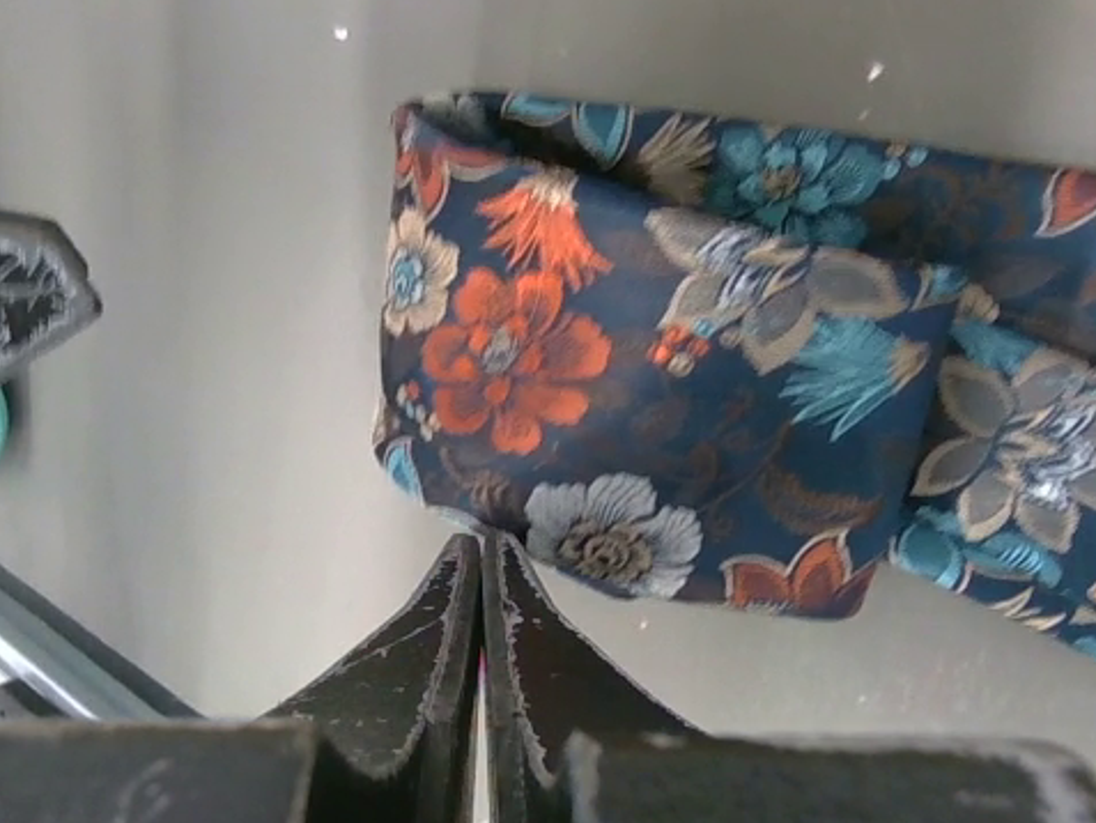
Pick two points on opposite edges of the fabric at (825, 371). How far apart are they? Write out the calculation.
Physical size ≈ 8.0 cm
Edges: (788, 613), (861, 138)
Apparent size = sqrt((861 - 788)^2 + (613 - 138)^2) = 481 px
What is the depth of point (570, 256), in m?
0.131
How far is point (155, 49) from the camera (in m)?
0.269
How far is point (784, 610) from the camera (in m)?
0.140
